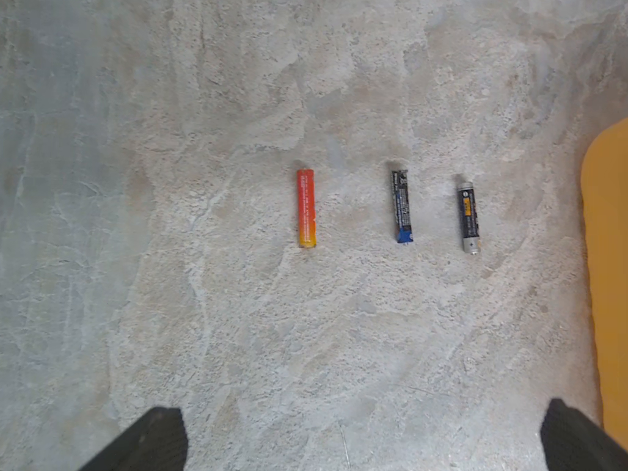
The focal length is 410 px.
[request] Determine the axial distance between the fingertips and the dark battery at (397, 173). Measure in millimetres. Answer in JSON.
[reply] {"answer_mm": 161}
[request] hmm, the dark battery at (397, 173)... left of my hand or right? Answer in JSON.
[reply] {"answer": "right"}
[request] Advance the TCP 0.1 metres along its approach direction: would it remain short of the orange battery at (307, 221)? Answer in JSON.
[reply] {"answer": true}
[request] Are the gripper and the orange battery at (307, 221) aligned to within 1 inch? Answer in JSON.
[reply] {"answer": false}
